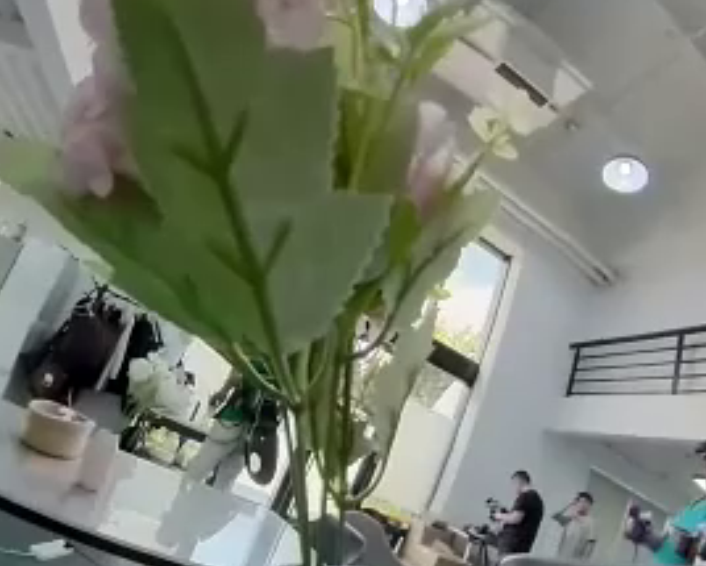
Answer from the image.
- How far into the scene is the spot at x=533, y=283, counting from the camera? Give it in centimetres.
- 462.9 cm
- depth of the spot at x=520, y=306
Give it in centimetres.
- 449.6 cm
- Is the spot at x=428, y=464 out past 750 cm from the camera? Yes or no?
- no
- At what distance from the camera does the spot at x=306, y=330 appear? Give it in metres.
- 0.087 m
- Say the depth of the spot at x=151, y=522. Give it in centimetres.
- 51.8 cm
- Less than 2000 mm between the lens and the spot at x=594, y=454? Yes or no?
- no
